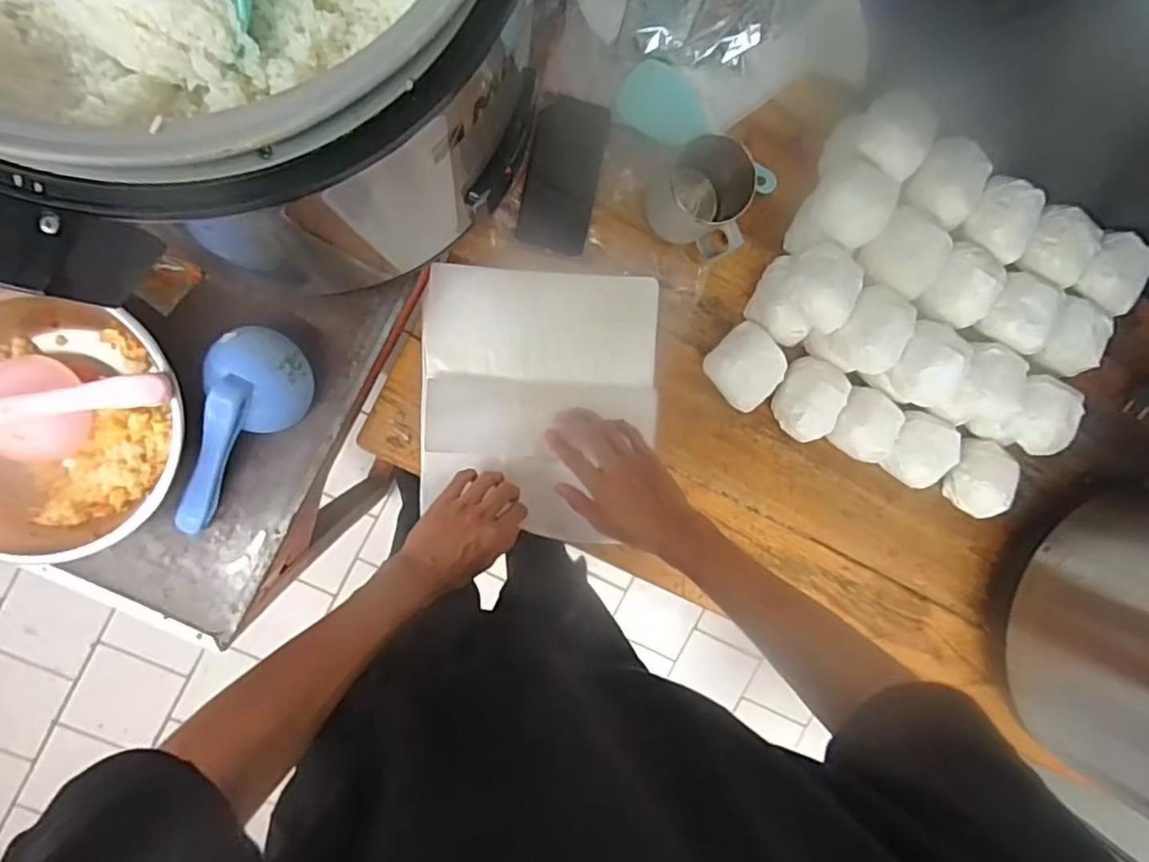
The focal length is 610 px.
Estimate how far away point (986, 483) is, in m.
0.698
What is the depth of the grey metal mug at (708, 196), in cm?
61.8
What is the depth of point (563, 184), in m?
0.637
